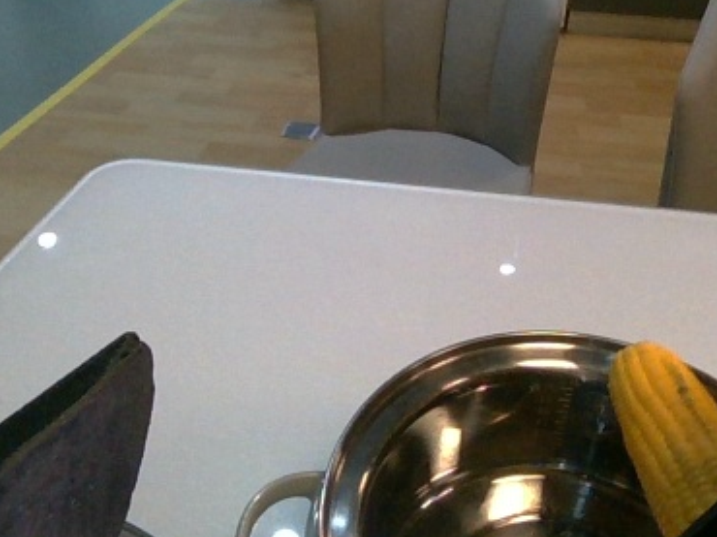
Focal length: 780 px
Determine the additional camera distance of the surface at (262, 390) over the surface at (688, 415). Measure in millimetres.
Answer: 275 mm.
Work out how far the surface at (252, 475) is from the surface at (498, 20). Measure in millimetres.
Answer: Looks like 1141 mm.
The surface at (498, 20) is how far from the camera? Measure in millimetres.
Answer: Roughly 1434 mm from the viewpoint.
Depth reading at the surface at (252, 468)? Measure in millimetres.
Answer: The surface at (252, 468) sits about 536 mm away.
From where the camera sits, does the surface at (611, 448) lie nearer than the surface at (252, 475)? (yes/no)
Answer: yes
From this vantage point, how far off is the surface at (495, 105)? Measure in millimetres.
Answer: Estimated at 1509 mm.
